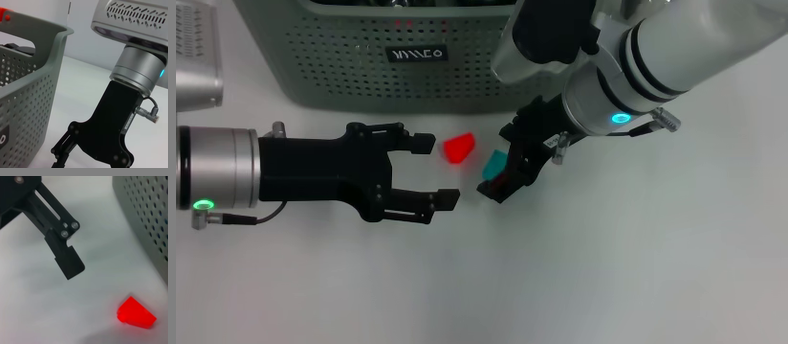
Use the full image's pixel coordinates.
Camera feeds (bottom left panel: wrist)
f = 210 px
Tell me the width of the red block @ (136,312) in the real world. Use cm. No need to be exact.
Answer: Around 2 cm across.
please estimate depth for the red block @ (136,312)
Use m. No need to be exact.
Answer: That's 0.20 m.
